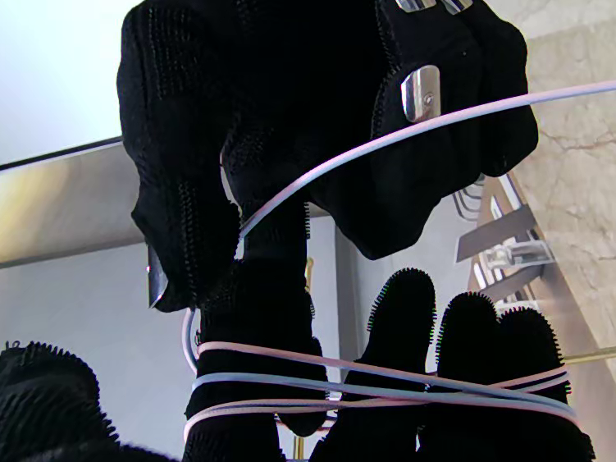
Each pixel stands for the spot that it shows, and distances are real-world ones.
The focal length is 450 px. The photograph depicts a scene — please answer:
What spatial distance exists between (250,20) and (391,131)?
0.05m

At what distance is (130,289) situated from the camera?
793 mm

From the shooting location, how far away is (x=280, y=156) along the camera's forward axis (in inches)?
5.80

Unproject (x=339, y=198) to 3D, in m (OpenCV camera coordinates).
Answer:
(0.010, -0.010, 0.142)

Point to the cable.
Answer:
(379, 391)

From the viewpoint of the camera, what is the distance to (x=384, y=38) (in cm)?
11.3

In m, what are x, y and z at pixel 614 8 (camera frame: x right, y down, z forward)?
(0.237, -0.172, 0.331)

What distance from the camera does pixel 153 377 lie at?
2.154 ft

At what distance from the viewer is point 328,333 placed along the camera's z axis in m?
0.63

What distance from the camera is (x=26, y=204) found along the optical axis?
1.05 m

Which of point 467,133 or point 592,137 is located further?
point 592,137

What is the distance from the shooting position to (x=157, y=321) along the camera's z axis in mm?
727

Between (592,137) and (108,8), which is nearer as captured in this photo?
(592,137)

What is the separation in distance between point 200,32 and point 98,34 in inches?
68.06

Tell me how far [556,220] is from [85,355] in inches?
27.84

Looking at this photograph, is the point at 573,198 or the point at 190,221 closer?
the point at 190,221

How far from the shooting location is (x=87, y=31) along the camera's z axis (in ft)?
5.23

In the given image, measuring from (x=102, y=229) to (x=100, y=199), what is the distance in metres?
0.10
